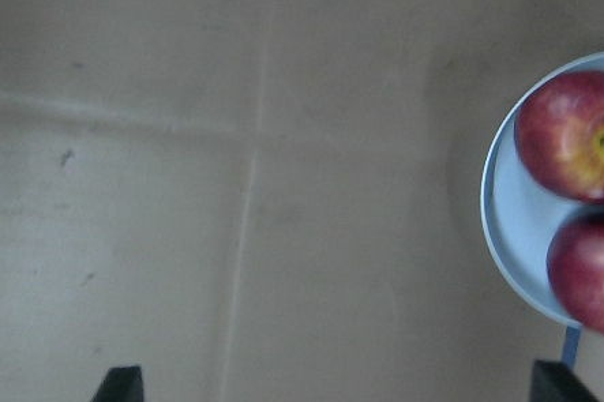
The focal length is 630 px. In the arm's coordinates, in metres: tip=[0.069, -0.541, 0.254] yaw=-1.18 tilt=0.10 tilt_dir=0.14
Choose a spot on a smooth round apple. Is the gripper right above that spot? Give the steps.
Smooth round apple: pixel (588, 130)
Spot straight below the gripper: (299, 237)
Offset right in the picture ≈ 0.156 m
Offset up in the picture ≈ 0.066 m
Picture right, in the arm's axes = (cos(yaw), sin(yaw)) = (cos(-1.18), sin(-1.18)) = (0.381, -0.925)
Picture up, in the arm's axes = (-sin(yaw), cos(yaw)) = (0.925, 0.381)
Move = offset right × picture right + offset up × picture up = 0.156 × (0.381, -0.925) + 0.066 × (0.925, 0.381) = (0.120, -0.119) m
Target = tip + move = (0.069, -0.541) + (0.120, -0.119) = (0.189, -0.660) m
Distance to move = √(0.120² + (-0.119)²) = 0.169 m
Lined up (within 0.02 m)? 0.169 ≥ 0.02, so no
